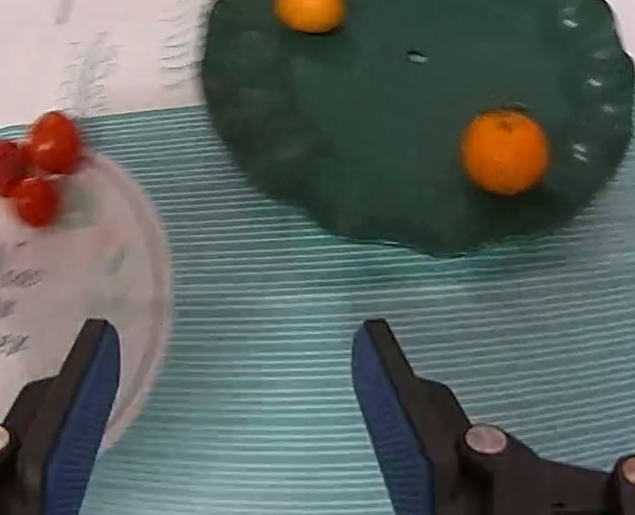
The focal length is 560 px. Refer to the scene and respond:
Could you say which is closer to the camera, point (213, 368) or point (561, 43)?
point (213, 368)

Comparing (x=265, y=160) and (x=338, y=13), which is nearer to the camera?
(x=265, y=160)

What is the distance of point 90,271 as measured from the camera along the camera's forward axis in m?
0.264

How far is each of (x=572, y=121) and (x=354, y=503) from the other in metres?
0.209

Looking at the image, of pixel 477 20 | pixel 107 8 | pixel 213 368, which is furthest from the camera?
pixel 107 8

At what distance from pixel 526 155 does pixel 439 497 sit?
0.622 ft

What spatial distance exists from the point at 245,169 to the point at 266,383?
3.81 inches

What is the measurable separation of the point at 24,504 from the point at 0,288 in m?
0.233

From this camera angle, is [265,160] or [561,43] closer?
[265,160]

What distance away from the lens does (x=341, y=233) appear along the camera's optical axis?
9.24 inches

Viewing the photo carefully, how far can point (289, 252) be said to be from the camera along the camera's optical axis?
262 millimetres

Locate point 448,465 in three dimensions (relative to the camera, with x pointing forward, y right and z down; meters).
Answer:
(0.081, 0.021, 0.033)

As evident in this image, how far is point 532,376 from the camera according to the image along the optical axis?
0.234 metres

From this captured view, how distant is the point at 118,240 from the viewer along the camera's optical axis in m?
0.269

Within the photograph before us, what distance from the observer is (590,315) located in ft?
0.788

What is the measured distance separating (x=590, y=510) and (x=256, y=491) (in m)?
0.175

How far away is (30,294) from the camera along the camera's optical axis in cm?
26.0

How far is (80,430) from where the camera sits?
0.292 feet

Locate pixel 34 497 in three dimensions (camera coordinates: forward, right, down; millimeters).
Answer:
(69, -40, 37)

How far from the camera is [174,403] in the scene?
0.784 feet

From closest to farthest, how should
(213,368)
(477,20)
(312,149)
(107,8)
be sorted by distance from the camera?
(213,368) < (312,149) < (477,20) < (107,8)

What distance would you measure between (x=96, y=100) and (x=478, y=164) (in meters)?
0.221

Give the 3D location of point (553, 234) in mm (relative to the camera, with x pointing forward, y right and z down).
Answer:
(256, 116, -8)
